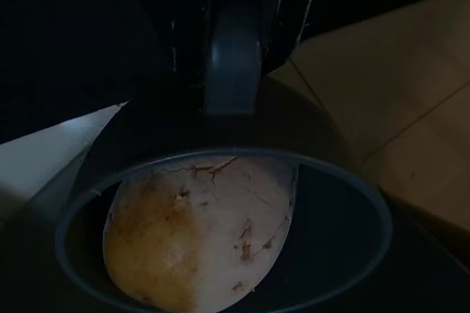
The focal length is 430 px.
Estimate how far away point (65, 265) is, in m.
0.119
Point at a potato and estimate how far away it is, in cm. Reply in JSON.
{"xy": [197, 228], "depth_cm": 11.2}
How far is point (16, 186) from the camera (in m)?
0.734
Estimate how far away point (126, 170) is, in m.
0.088
